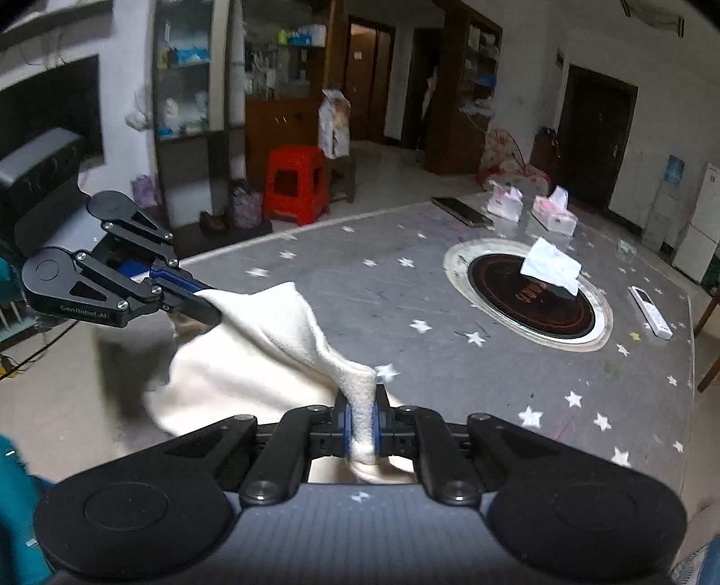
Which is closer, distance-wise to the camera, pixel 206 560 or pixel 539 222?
pixel 206 560

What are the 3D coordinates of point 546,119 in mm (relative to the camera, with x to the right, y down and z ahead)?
(2505, -2584, 3425)

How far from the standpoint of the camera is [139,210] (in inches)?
8.76

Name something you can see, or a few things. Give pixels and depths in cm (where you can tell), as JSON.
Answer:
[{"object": "remote", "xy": [650, 310]}, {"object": "round black inset", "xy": [531, 296], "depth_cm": 49.2}, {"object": "garment", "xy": [252, 359], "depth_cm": 18.0}, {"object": "phone", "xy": [461, 211], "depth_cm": 73.6}, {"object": "white tissue", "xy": [551, 265], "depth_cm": 57.8}, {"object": "red stool", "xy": [295, 184], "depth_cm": 199.8}]

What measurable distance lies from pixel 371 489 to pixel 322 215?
7.835 ft

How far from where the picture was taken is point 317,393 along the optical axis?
16.4cm

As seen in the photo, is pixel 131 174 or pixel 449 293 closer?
pixel 449 293

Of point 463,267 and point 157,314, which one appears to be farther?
point 463,267

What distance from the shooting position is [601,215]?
3.633 metres

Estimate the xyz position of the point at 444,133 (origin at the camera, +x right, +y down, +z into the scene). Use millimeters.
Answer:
(992, -2074, 3425)

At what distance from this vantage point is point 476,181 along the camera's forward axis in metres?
3.647

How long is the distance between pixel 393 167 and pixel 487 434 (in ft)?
13.355

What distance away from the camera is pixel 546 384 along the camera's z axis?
339mm

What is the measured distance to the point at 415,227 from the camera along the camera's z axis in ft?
2.103

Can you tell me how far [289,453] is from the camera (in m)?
0.071

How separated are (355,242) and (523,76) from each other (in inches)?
168.16

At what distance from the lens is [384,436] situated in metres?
0.093

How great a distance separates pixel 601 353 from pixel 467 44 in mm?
3967
